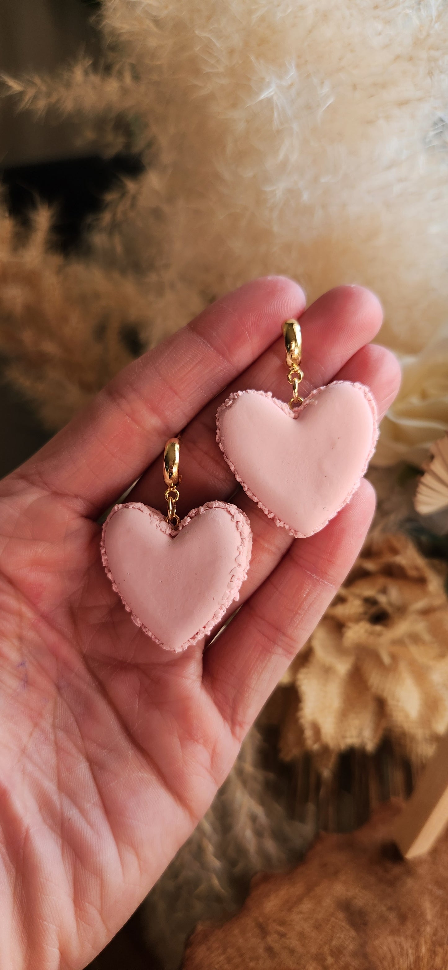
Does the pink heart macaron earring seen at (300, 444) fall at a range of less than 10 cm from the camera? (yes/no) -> no
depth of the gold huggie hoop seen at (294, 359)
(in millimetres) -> 245
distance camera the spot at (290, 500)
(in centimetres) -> 23.9
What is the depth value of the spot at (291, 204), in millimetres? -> 265
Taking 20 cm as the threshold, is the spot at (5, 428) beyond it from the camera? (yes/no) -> yes
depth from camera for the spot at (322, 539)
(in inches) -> 9.7
